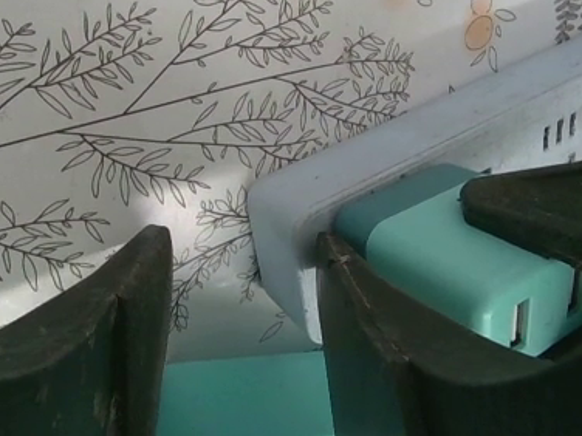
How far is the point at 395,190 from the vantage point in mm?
155

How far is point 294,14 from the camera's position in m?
0.154

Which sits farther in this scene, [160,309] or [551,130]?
[551,130]

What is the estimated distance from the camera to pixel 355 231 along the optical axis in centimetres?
14.6

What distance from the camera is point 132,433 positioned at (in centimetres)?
9.7

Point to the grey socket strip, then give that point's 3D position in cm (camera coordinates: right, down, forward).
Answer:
(474, 110), at (5.4, -3.2, 18.2)

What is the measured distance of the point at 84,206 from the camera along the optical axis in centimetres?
14.2

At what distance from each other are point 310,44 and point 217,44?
0.029 meters

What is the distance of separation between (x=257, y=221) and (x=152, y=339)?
0.058 metres

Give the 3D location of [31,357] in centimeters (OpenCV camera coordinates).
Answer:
(-3.1, 1.7, 7.0)

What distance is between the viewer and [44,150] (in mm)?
131

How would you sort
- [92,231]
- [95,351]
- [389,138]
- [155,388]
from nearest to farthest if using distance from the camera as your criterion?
[95,351] < [155,388] < [92,231] < [389,138]

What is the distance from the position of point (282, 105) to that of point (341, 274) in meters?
0.067

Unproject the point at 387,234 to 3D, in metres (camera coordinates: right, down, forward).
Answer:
(0.021, 0.003, 0.139)

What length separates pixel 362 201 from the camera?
15.3cm

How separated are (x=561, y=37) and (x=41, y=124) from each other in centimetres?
18.7

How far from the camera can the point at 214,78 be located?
14.8cm

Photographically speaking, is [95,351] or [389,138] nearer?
[95,351]
